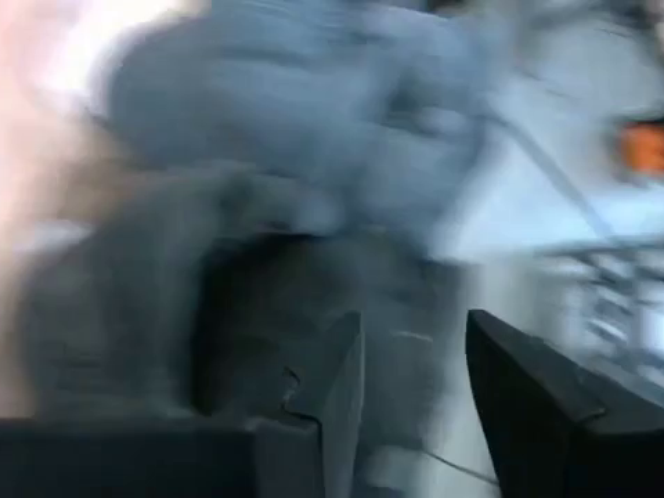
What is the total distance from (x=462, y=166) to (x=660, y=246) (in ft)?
8.62

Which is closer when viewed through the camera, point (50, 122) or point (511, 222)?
point (50, 122)

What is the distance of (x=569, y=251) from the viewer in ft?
8.75

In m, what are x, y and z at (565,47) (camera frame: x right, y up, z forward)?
(1.733, 1.496, 3.164)

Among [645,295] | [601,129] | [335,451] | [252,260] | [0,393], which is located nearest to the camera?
[335,451]

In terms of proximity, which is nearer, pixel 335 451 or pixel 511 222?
pixel 335 451

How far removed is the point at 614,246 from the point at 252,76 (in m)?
2.78

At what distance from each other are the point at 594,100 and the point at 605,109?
0.24 m

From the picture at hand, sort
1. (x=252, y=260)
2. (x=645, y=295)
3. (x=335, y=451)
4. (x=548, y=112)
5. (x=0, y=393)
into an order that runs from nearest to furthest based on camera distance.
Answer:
(x=335, y=451)
(x=252, y=260)
(x=0, y=393)
(x=645, y=295)
(x=548, y=112)

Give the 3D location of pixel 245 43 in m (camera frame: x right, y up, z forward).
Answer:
(-0.049, 0.118, 0.261)

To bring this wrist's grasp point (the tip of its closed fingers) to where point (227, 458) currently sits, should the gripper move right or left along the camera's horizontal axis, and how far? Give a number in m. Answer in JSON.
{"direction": "left", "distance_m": 0.028}

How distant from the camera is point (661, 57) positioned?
2447 mm

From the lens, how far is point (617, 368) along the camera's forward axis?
2.39 m

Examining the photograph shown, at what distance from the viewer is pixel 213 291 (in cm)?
22.1

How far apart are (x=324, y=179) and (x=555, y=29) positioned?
326.6 centimetres

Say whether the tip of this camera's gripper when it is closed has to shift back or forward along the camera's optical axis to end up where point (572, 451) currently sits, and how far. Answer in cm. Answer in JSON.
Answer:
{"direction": "back", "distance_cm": 5.2}

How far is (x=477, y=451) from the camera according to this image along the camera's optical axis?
1965mm

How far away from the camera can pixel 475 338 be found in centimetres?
9.3

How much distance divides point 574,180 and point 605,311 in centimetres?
102.1

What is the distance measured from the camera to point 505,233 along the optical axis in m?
2.32

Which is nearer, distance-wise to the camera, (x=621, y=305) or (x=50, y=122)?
(x=50, y=122)

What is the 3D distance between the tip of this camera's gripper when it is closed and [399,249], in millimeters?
155

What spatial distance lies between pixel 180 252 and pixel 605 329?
2.87m

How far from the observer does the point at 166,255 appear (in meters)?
0.20

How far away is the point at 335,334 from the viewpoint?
0.09 meters

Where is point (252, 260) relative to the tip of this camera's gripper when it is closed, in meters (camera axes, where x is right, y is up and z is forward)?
(-0.058, 0.014, 0.115)

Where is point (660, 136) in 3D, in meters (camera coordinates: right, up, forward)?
(2.815, 0.968, 3.572)
